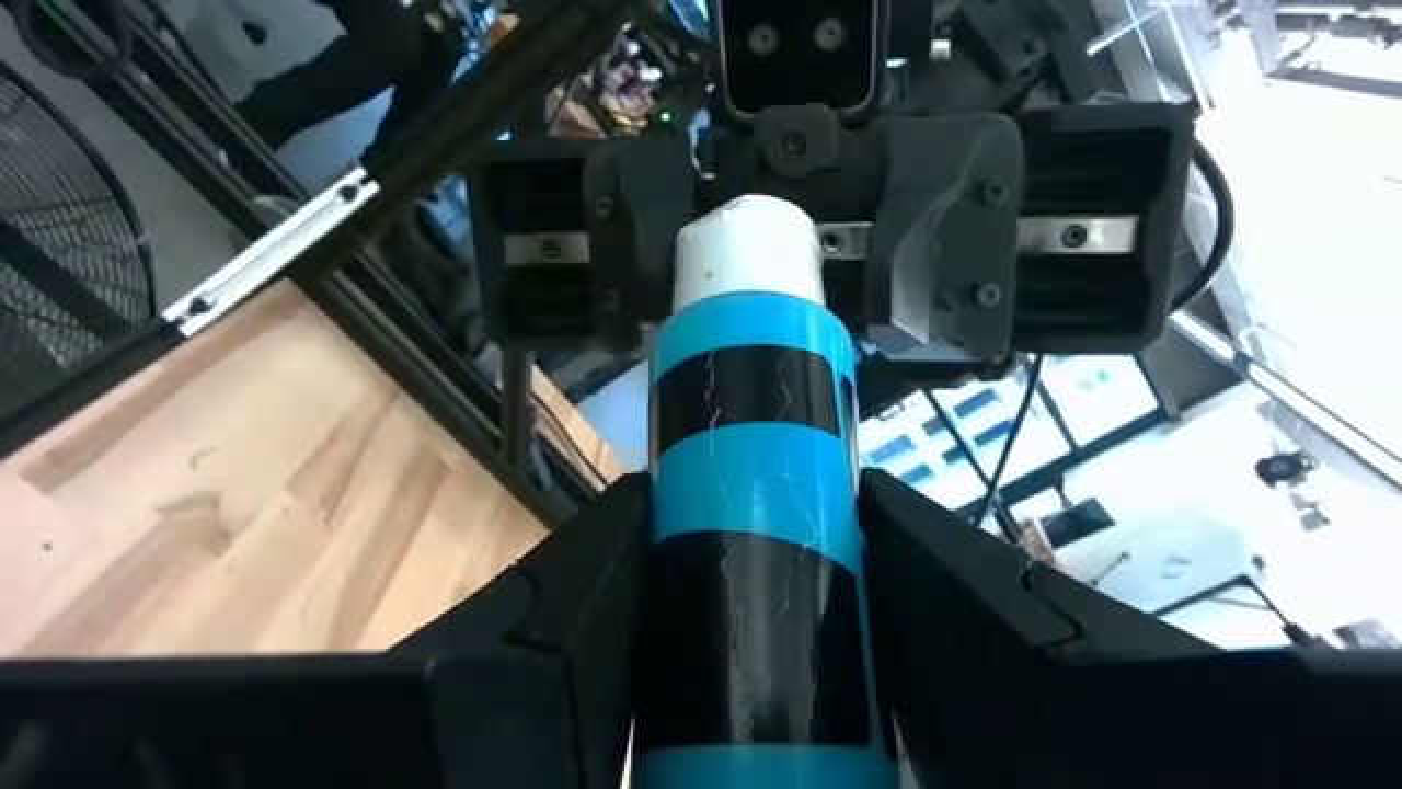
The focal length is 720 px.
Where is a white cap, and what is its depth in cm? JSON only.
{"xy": [748, 248], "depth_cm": 11.1}
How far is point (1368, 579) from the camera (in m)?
3.507
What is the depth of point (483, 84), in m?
0.454
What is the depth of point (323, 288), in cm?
52.7
